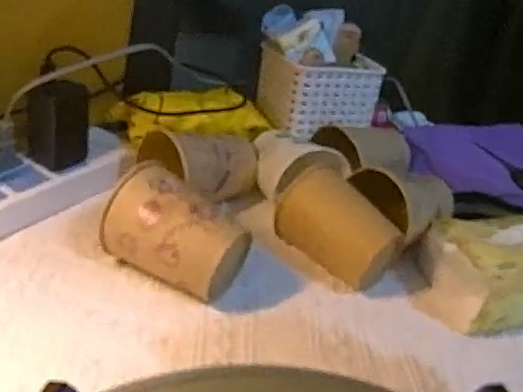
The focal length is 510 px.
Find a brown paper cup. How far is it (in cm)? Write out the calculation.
Location: (217, 168)
Edge pixels: (138, 160), (256, 170)
Apparent size = sqrt((256 - 138)^2 + (170 - 160)^2) = 118 px
Physical size ≈ 9.9 cm
Distance = focal length * physical size / apparent size = 510 * 9.9 / 118 = 42.8 cm
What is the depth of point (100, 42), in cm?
39.8
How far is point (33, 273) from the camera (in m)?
0.323
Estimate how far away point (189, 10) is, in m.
0.511
